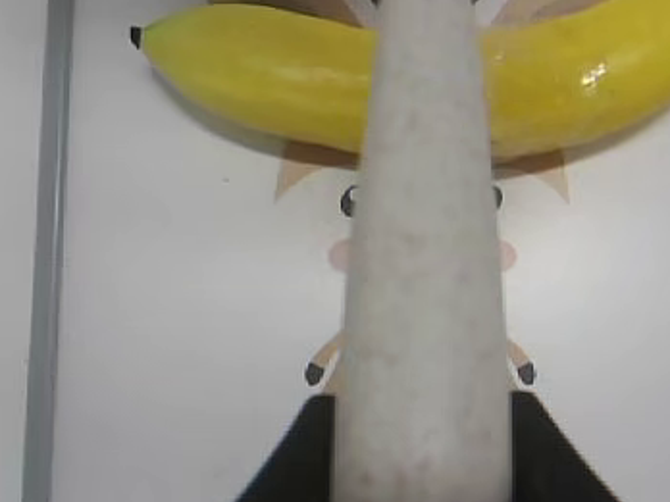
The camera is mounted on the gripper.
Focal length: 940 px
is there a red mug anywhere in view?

No, no red mug.

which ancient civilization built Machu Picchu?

The Inca.

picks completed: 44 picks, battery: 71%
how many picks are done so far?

44 picks have been completed so far.

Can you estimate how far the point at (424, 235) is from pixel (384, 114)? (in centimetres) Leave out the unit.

2.4

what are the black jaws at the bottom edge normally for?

Gripping and holding objects.

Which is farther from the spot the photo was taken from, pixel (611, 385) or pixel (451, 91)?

pixel (611, 385)

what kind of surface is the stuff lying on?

A white surface with a cartoon print.

